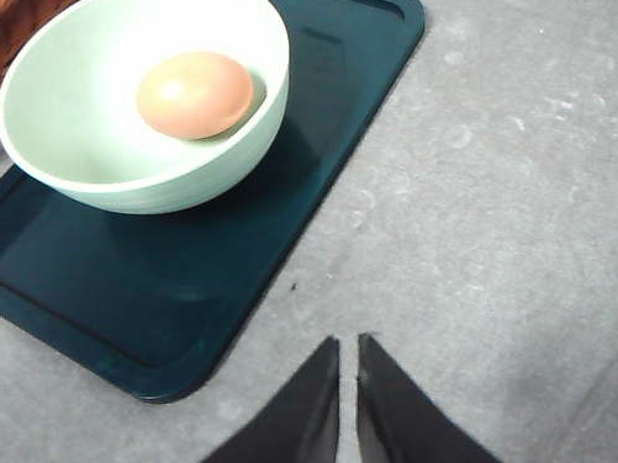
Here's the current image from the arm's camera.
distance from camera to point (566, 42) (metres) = 0.303
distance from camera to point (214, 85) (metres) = 0.268
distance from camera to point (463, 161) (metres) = 0.277
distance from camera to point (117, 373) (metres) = 0.245
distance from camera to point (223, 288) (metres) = 0.261
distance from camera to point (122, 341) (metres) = 0.256
